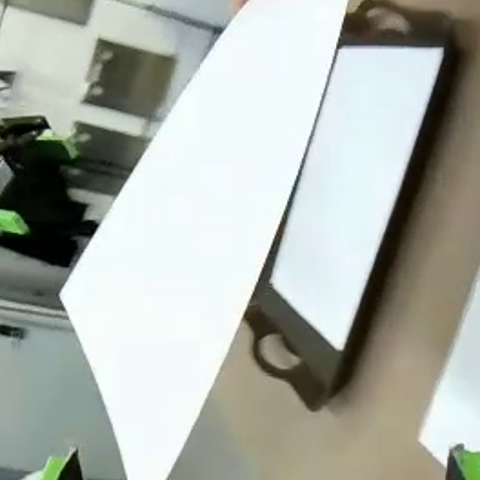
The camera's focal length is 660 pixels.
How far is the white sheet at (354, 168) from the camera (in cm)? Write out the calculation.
Physical size ≈ 30.1 cm
Endpoints: (307, 322), (392, 48)
Apparent size = √((392 - 307)² + (322 - 48)²) = 287 px
Distance = focal length × physical size / apparent size = 660 × 30.1 / 287 = 69.2 cm
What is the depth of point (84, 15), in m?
3.640
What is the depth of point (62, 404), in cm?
436.0
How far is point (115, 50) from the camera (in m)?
3.733
